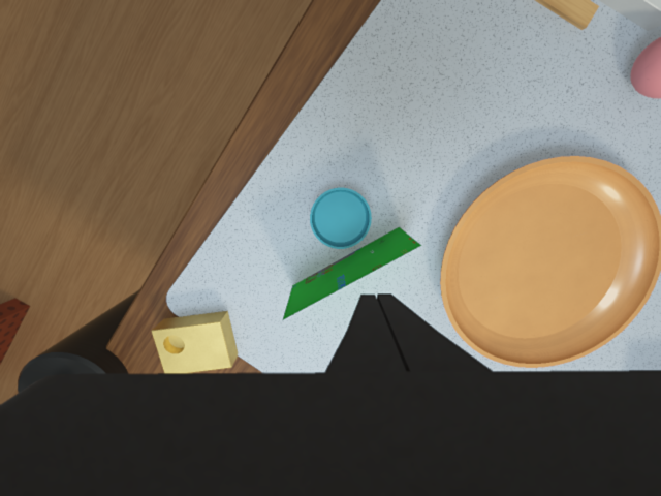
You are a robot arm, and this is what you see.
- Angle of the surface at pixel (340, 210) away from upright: 90 deg
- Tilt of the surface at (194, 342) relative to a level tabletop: 0 deg
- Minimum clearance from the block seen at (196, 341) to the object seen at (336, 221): 108 mm
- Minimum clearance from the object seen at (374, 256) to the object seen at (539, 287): 31 mm
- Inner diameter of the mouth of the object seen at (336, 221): 47 mm
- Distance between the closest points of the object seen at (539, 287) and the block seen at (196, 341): 189 mm
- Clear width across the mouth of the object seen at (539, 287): 176 mm
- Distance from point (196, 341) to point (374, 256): 170 mm
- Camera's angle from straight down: 15 deg
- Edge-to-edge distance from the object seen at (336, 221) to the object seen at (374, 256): 7 mm
